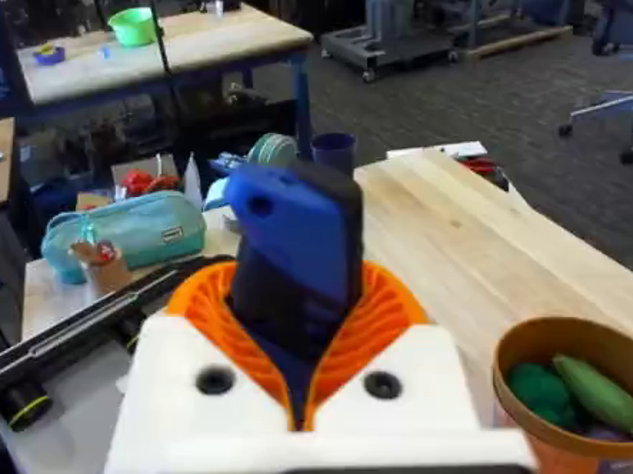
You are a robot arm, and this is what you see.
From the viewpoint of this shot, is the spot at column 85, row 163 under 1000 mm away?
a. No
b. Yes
a.
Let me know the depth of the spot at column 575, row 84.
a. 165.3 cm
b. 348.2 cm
b.
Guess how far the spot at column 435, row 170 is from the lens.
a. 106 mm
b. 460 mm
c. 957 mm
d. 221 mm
c.
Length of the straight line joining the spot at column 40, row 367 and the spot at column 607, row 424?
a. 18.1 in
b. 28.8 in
a.
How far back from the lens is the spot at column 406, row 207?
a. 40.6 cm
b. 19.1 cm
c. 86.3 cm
c.
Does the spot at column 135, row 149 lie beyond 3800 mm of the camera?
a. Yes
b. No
b.
